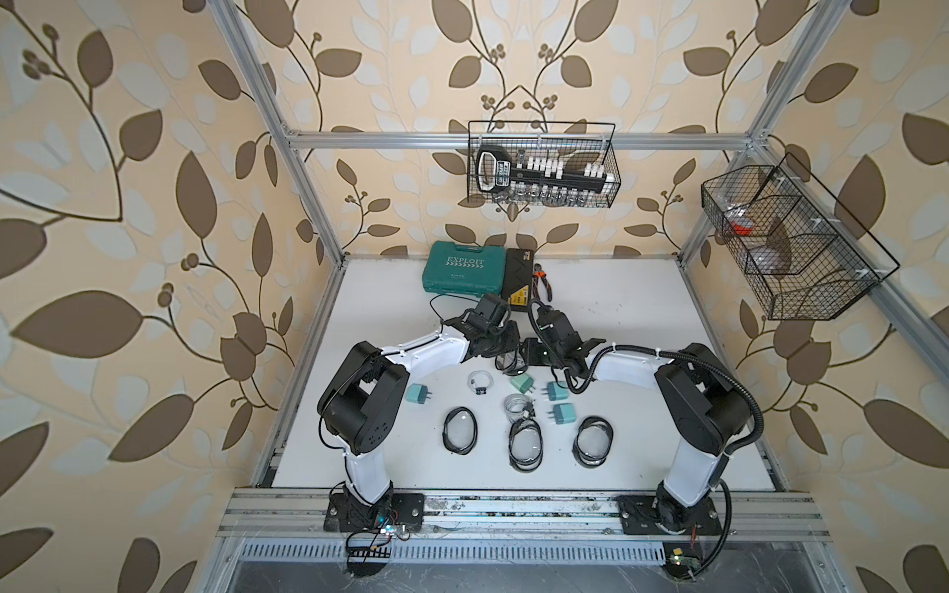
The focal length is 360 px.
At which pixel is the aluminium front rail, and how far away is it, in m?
(525, 512), 0.769 m
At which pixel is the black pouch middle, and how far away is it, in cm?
(526, 433), 86.2 cm
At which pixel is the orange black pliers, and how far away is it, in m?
(538, 273), 1.173 m
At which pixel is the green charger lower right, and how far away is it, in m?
(564, 413), 0.875 m
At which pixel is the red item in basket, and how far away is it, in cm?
(737, 229), 82.7 cm
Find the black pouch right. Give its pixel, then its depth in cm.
(590, 446), 83.4 cm
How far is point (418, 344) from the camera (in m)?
0.574
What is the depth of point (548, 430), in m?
0.876
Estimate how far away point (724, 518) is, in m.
0.712
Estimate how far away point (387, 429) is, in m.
0.514
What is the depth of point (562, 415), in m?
0.868
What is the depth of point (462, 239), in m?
1.217
